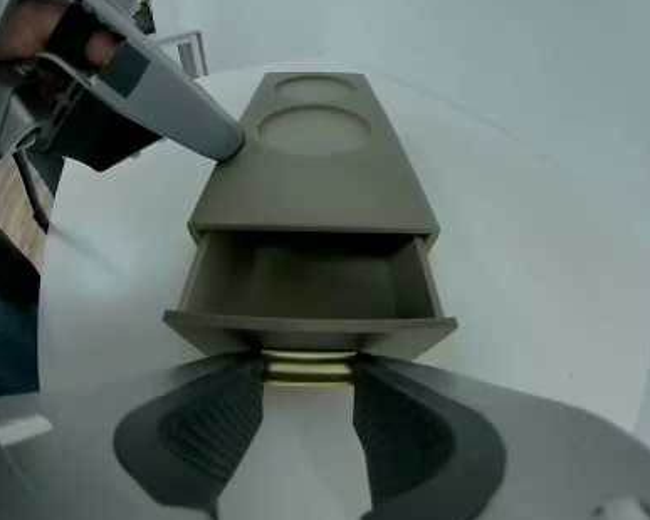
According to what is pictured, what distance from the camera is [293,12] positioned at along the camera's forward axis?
0.541 m

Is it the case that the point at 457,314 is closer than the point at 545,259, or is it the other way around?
the point at 457,314

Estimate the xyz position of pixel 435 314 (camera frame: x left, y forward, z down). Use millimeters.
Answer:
(-49, 109, 25)

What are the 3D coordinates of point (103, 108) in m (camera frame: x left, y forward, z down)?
(0.107, 0.084, -0.071)

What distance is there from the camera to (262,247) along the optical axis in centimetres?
15.3

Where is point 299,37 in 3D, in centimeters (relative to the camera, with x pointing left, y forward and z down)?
(7.1, 58.6, -66.0)

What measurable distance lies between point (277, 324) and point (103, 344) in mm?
136

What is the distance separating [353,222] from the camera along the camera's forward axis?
120 mm

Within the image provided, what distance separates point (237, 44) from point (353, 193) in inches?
52.97

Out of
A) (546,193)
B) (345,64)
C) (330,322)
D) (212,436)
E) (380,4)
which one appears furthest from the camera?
(345,64)

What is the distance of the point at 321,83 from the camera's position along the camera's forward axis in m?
0.221

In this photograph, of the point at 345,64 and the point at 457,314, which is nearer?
the point at 457,314

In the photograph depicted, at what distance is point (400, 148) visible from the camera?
14.7 centimetres

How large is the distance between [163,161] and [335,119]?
0.208 meters

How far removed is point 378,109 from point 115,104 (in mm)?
178

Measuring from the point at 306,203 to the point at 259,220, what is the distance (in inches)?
0.97

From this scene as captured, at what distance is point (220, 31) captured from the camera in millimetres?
1007

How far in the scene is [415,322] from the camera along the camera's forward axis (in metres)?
0.101

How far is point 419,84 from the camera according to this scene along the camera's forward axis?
1.318ft

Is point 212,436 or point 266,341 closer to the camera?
point 212,436

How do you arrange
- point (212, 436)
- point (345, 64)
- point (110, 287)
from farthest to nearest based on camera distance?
1. point (345, 64)
2. point (110, 287)
3. point (212, 436)

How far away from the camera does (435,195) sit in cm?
22.9

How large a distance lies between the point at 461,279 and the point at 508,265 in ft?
0.166
